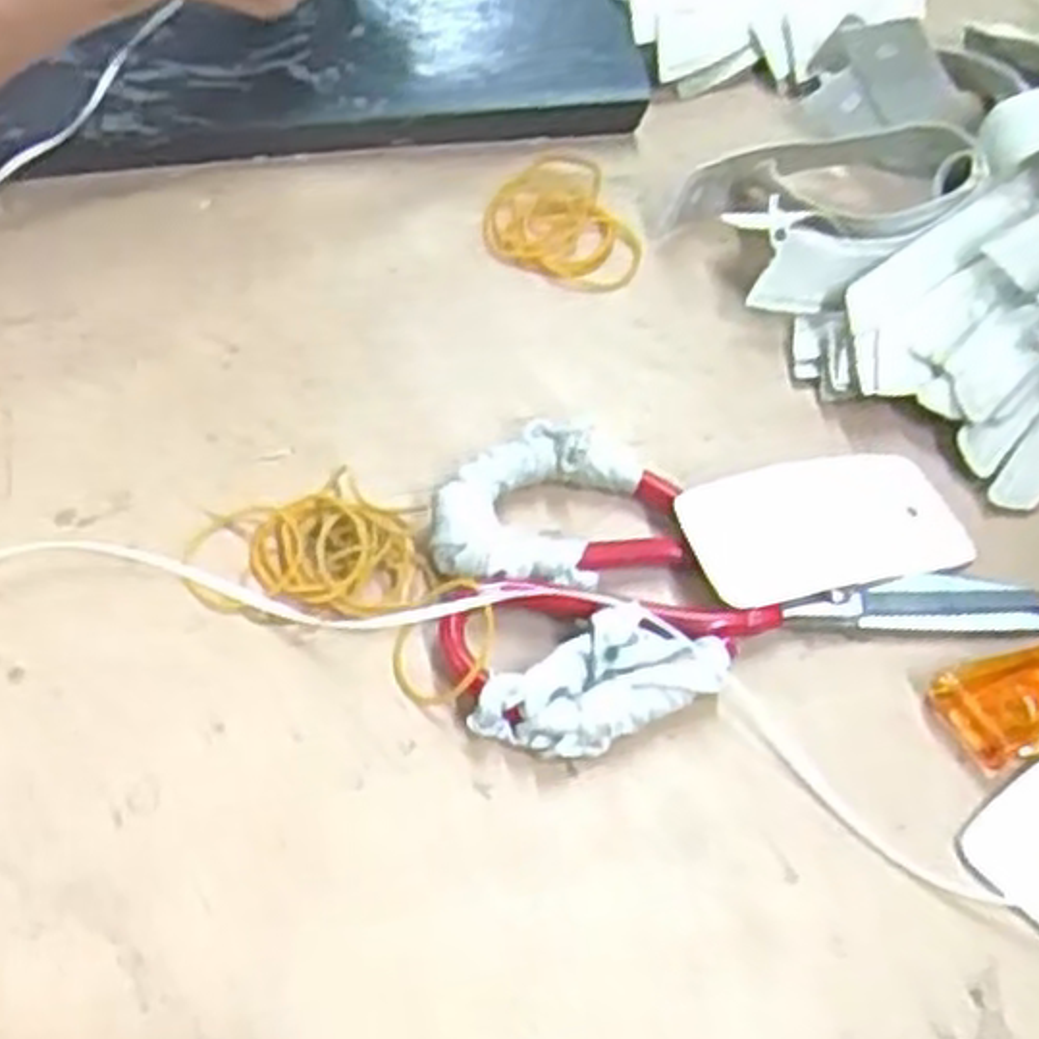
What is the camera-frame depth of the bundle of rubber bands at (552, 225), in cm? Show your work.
Edges: (482, 238), (639, 238)
True span across the line of sight ≈ 6.7 cm
Apparent span = 639 - 482 = 157 px
Focal length ≈ 1320 px
Distance from the camera = focal length · true span / apparent span = 1320 · 6.7 / 157 = 56.3 cm
